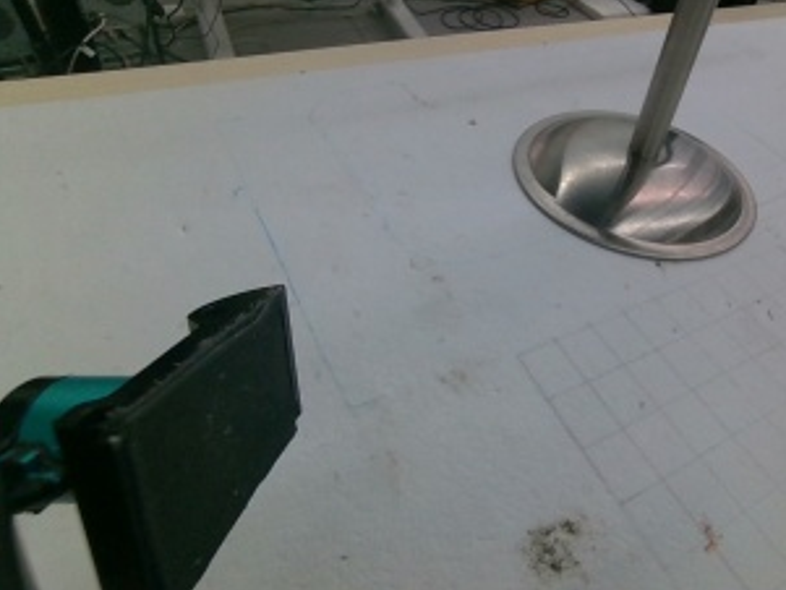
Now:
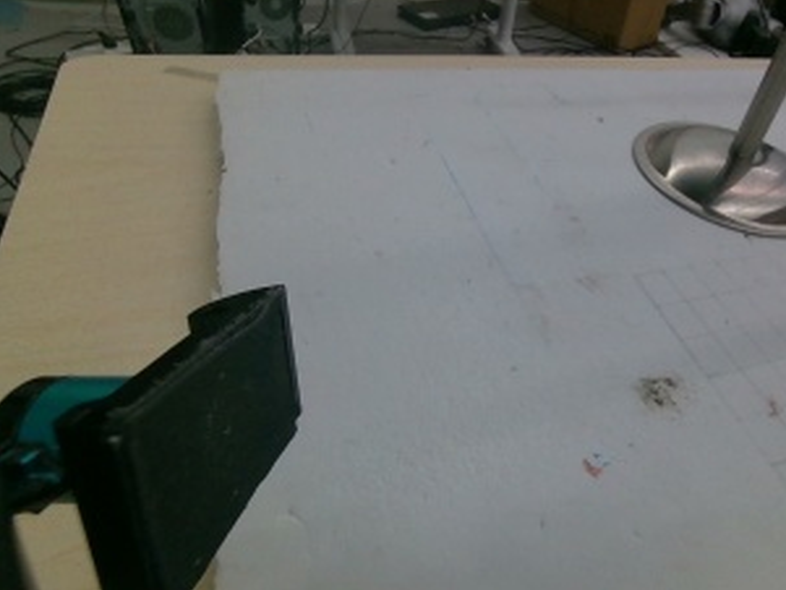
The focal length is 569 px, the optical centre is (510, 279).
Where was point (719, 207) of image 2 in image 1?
[621, 228]
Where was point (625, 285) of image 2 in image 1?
[505, 374]
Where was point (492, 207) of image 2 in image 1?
[323, 280]
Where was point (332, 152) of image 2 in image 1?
[95, 227]
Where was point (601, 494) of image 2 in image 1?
out of view
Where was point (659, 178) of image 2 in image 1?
[546, 199]
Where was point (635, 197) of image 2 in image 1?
[517, 229]
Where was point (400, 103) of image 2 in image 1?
[204, 134]
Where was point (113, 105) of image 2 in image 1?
out of view
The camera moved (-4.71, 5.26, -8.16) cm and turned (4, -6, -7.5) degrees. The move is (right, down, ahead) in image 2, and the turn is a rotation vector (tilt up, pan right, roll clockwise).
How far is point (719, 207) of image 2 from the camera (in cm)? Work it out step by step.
In image 1: (621, 228)
Lens distortion: small
With the camera's turn undone = (621, 228) rotated by (-4, 6, 7.5) degrees = (687, 286)
Shift in y = 286 - 207 = 79 px
Pixels from centre = 286 - 279 = 7 px
Depth = (focal length * move down - pixels from centre * move ahead) / shift = (569 * 5.26 - 7 * (-8.16)) / 79 = (2992.94 - (-57.12)) / 79 = 3050.06 / 79 = 38.6 cm
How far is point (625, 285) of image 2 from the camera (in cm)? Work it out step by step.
In image 1: (505, 374)
Lens distortion: small
With the camera's turn undone = (505, 374) rotated by (-4, 6, 7.5) degrees = (550, 418)
Shift in y = 418 - 285 = 133 px
Pixels from centre = 418 - 279 = 139 px
Depth = (focal length * move down - pixels from centre * move ahead) / shift = (569 * 5.26 - 139 * (-8.16)) / 133 = (2992.94 - (-1134.24)) / 133 = 4127.18 / 133 = 31.0 cm
